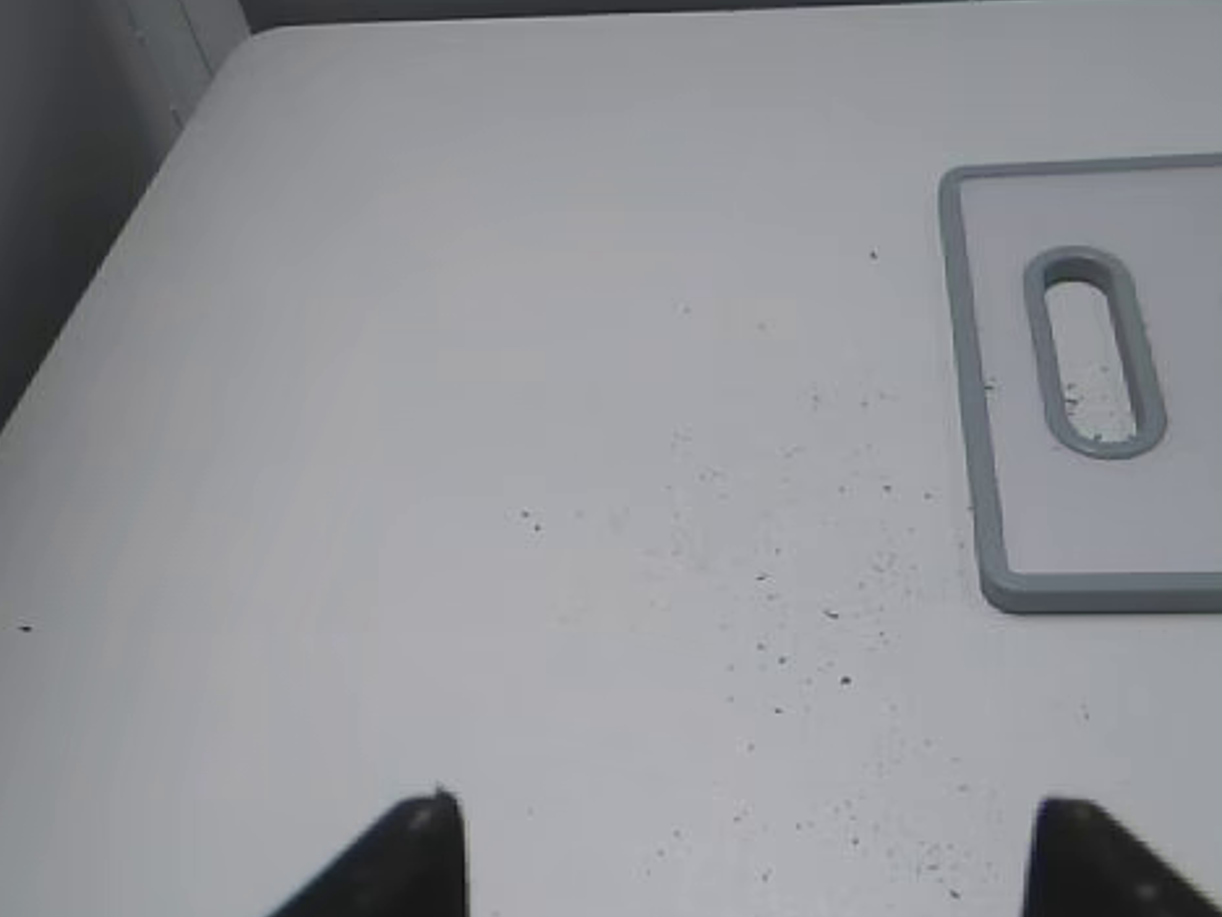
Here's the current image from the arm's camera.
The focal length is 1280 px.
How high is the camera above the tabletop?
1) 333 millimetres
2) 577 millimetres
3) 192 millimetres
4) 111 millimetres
1
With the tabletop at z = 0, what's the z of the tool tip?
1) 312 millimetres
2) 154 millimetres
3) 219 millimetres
3
